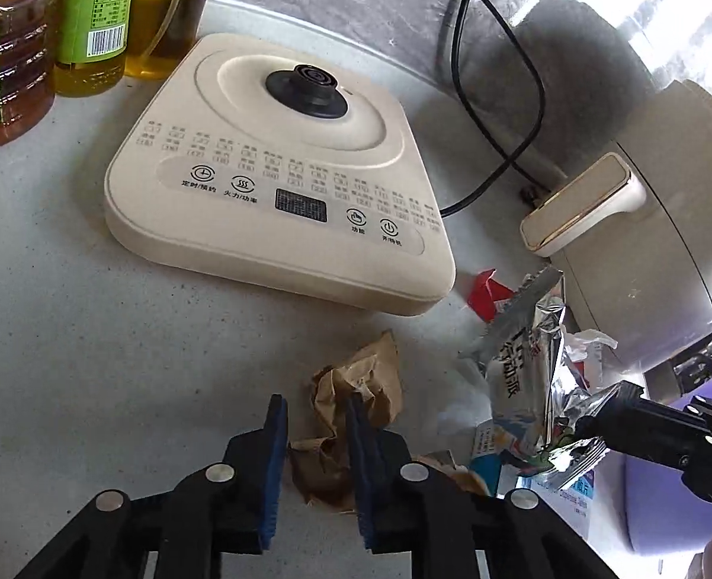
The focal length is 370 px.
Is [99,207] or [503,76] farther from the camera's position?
[503,76]

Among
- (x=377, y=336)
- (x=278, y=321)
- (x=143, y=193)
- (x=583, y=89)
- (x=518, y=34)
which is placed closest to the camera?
(x=143, y=193)

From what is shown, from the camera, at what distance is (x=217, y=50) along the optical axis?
0.656ft

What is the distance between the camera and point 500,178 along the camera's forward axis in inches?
14.67

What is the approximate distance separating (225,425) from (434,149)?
0.299 meters

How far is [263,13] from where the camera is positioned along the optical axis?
9.04 inches

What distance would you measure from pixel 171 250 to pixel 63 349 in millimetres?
56

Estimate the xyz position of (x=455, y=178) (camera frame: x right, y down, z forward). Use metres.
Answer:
(0.091, -0.100, 0.310)

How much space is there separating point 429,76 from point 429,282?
234mm

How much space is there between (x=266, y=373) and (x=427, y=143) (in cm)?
27.5

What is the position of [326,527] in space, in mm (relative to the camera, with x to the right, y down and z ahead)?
(-9, 88, 115)

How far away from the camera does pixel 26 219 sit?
0.110 meters

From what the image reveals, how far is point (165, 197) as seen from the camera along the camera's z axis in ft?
0.399

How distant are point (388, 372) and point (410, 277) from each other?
0.157 ft

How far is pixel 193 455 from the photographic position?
106 mm

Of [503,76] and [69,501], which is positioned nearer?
[69,501]

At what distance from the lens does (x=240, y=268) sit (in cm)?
13.2

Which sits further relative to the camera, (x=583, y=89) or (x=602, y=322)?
(x=583, y=89)

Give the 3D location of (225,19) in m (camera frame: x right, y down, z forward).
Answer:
(-0.096, -0.222, 0.222)

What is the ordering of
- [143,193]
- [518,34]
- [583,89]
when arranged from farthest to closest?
[583,89]
[518,34]
[143,193]

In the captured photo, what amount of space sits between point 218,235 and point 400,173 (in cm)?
12.3

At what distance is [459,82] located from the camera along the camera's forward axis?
0.299 m

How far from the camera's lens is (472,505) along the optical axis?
0.068 m
